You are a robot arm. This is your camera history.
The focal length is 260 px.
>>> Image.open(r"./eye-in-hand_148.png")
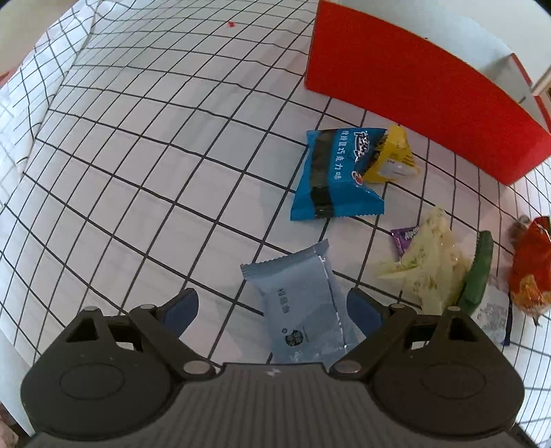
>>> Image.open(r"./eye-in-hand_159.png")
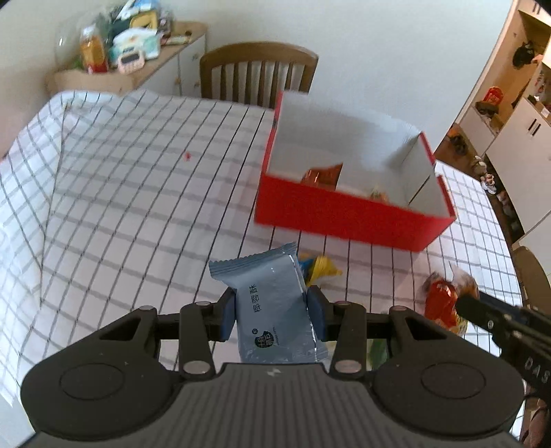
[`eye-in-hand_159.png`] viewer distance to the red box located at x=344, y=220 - 333 mm
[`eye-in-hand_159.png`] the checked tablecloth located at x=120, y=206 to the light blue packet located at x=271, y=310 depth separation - 215 mm
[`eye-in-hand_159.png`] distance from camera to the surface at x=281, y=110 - 422 mm
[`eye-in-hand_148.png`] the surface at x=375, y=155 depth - 183 mm
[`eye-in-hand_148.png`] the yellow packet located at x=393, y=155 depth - 177 mm
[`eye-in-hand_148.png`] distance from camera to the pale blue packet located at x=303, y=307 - 157 mm
